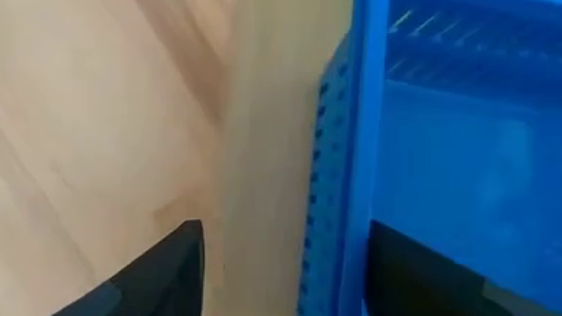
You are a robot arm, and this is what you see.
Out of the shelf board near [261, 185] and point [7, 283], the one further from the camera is point [7, 283].
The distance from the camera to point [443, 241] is 18.6cm.
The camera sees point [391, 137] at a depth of 18.0cm.
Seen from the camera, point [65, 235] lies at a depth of 27.2cm.
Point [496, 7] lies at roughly 12.5cm from the camera.
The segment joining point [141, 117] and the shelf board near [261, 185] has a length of 15.5cm.
